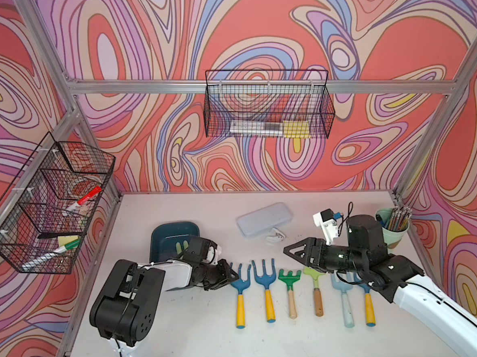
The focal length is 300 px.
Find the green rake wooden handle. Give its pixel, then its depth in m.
(290, 279), 0.972 m
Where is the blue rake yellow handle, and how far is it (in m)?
(266, 280), 0.974 m
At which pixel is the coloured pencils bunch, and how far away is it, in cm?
(399, 215), 91.6 cm
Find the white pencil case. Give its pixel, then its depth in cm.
(265, 218), 112.1 cm
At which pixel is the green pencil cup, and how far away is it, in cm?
(384, 212), 98.7 cm
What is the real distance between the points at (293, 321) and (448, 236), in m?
0.59
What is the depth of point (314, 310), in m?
0.90
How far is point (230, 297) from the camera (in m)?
0.94
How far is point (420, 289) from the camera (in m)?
0.52
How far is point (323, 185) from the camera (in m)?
1.26
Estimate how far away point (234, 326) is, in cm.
87.4
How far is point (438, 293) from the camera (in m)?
0.51
